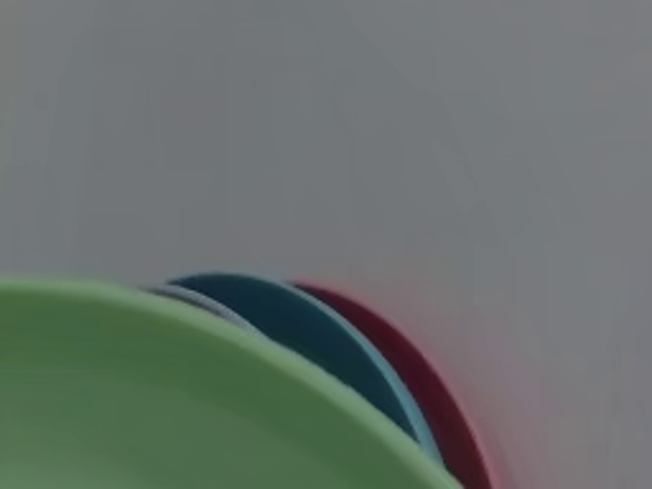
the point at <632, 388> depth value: 17.6 inches
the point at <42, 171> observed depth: 23.0 inches
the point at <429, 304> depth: 19.2 inches
